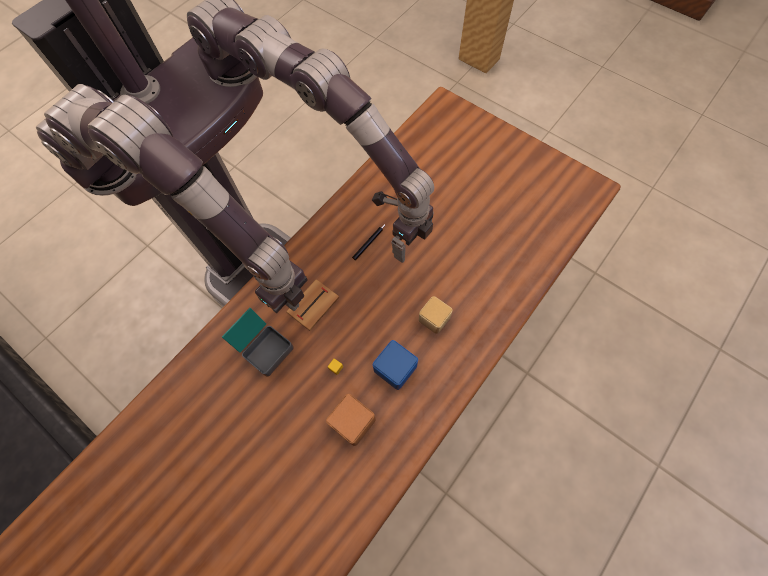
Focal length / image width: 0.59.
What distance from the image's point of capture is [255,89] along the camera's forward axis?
1.113 meters

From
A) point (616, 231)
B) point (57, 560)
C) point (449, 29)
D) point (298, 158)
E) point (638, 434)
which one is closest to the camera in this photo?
point (57, 560)

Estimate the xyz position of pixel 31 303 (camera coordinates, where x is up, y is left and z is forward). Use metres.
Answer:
(-0.073, 1.658, 2.169)

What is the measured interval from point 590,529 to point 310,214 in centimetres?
181.9

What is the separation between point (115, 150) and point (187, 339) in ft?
5.201

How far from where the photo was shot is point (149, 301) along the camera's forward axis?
215.7 centimetres

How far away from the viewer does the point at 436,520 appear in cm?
176.6

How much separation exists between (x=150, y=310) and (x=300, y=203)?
87.4 centimetres

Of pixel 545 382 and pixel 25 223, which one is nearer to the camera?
pixel 545 382

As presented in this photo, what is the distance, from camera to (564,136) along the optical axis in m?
2.477

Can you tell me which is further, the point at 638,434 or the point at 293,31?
the point at 293,31

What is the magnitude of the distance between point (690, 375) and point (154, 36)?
3465 millimetres

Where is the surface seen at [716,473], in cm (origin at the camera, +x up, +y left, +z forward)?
(-72.7, -130.3, 180.7)

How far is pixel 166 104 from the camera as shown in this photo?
106.1cm

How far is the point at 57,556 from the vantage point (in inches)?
43.15

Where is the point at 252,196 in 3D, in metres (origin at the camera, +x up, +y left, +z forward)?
(0.471, 0.678, 2.375)

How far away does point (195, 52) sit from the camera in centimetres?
112.5

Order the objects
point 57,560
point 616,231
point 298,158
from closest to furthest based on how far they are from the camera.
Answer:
point 57,560 → point 616,231 → point 298,158

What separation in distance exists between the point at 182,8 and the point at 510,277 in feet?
9.549

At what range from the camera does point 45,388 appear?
1.880 metres

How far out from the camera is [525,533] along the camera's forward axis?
174.2 centimetres

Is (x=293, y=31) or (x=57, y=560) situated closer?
(x=57, y=560)

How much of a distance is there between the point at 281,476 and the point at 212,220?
72.1 centimetres
